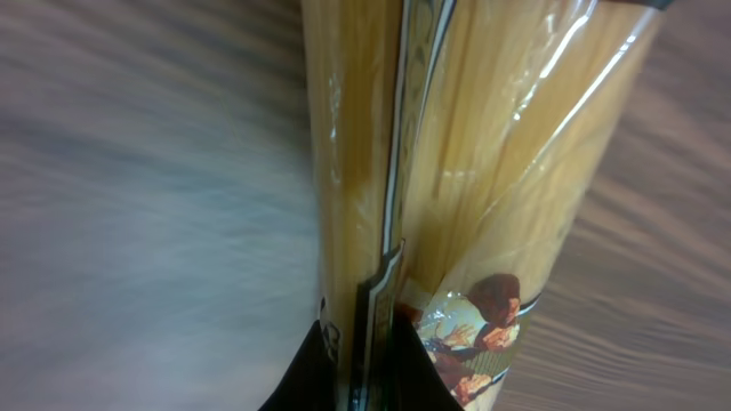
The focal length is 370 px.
The estimated depth of the spot at pixel (249, 298) from the camera is 5.1 inches.
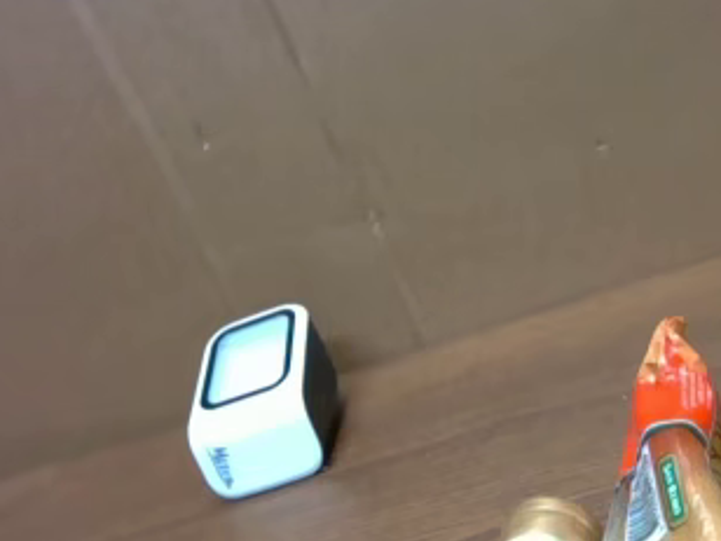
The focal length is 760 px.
The estimated depth of the spot at pixel (663, 57) from the camera is 21.3 inches.
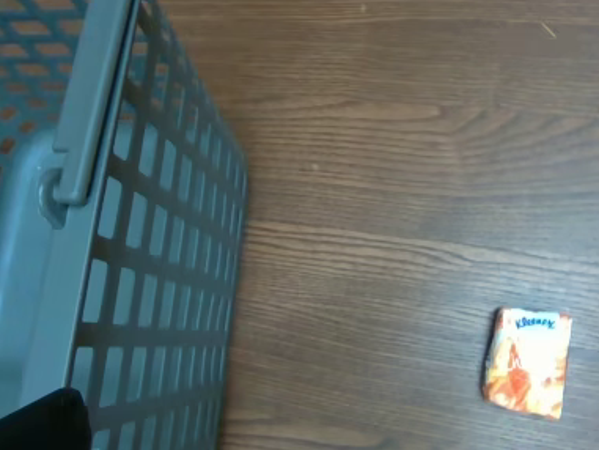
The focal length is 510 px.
The estimated depth of the spot at pixel (169, 197) from the camera is 11.8 inches.
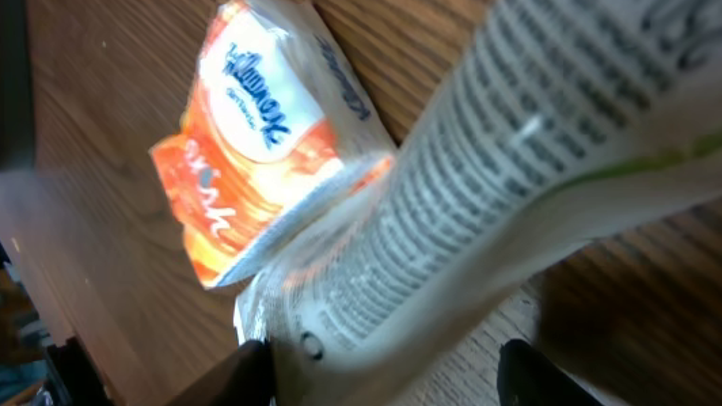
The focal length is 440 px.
The estimated depth of the spot at pixel (605, 315) from the camera is 3.4 inches.
